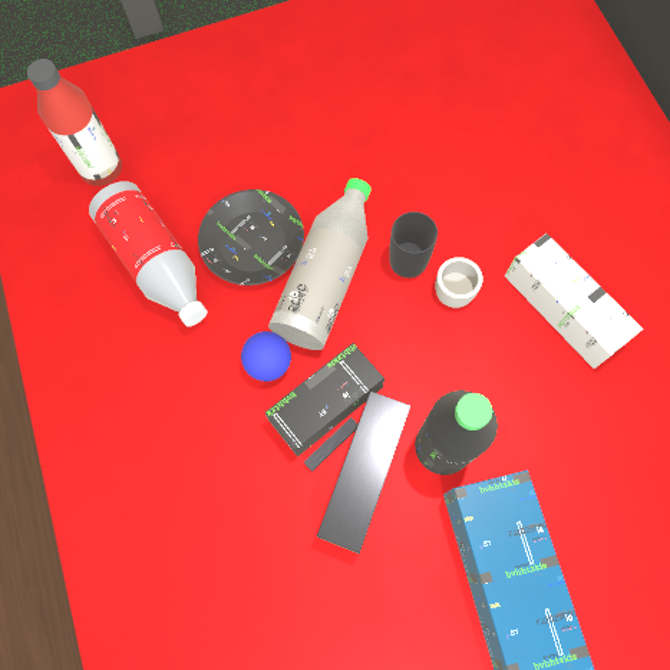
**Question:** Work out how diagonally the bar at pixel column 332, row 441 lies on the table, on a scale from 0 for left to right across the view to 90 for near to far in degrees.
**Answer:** 44

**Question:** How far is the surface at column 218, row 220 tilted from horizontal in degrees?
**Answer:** 32

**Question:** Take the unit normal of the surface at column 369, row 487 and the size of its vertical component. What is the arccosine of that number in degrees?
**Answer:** 0

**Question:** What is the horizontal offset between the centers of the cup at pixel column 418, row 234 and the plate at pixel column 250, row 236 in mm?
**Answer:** 195

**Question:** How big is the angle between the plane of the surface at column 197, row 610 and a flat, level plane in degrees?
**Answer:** 0

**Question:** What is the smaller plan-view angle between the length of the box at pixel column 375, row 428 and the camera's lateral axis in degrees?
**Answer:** 69

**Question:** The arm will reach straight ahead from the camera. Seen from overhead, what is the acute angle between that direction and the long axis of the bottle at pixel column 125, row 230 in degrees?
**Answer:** 34

